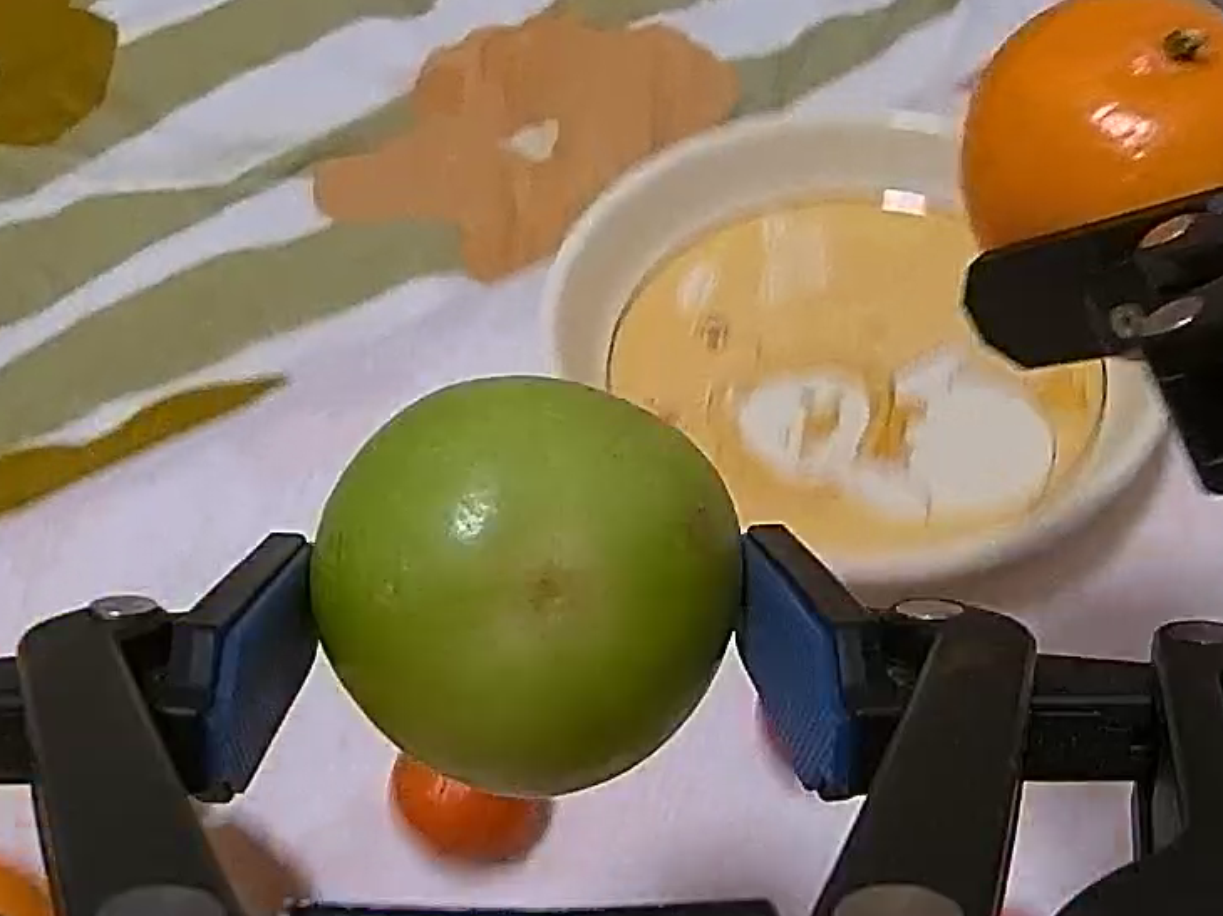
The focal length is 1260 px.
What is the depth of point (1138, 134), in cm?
16.3
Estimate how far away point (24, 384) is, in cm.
73.0
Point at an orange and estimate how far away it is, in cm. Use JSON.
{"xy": [1123, 99], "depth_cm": 16.5}
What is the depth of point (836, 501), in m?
0.360
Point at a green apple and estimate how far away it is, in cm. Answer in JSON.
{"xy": [528, 551], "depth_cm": 12.8}
